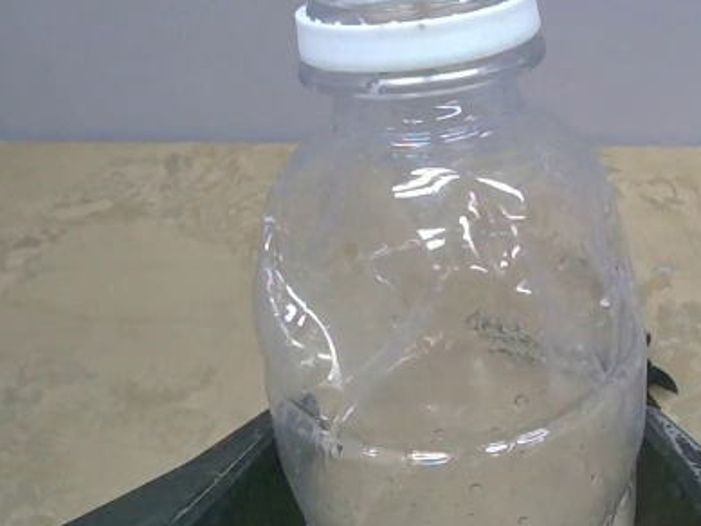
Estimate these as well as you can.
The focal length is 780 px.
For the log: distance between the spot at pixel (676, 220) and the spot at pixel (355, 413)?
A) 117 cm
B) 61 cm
B)
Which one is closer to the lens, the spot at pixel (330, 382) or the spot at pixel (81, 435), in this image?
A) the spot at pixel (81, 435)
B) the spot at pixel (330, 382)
B)
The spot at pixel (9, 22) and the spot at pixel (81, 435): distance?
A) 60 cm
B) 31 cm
B)
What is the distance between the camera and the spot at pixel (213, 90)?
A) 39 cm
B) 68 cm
B)
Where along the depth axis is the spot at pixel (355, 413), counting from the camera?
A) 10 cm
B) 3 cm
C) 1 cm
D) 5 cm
A)
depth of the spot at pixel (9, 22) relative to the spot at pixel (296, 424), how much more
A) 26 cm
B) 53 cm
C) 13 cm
B)
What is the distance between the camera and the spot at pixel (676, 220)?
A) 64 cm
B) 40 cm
A)
